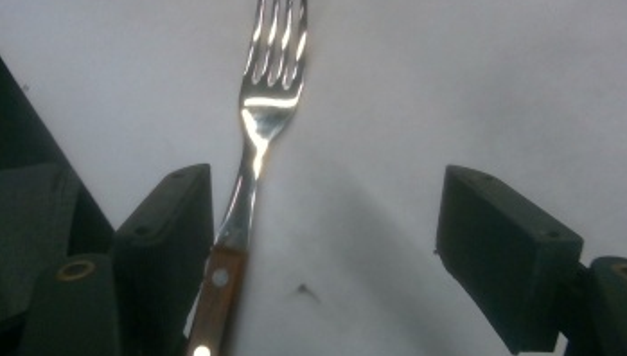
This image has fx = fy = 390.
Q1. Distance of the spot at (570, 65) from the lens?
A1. Roughly 151 millimeters.

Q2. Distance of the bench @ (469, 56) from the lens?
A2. Roughly 154 millimeters.

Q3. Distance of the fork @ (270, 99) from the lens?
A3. Roughly 156 millimeters.

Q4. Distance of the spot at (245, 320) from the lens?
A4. Roughly 146 millimeters.

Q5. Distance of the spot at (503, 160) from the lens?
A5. Roughly 148 millimeters.

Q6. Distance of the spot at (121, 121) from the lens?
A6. Roughly 159 millimeters.

